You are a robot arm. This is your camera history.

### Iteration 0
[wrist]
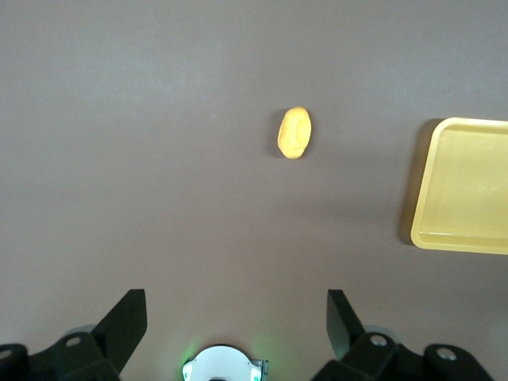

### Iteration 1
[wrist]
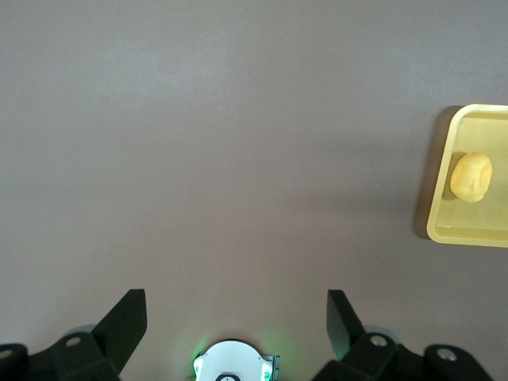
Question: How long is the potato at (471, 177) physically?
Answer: Looks like 0.089m.


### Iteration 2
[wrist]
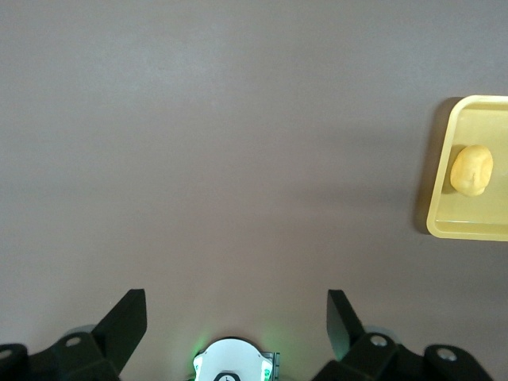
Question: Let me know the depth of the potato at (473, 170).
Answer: Close to 0.526m.

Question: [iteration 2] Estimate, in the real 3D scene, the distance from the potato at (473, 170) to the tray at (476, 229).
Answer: ~0.131m

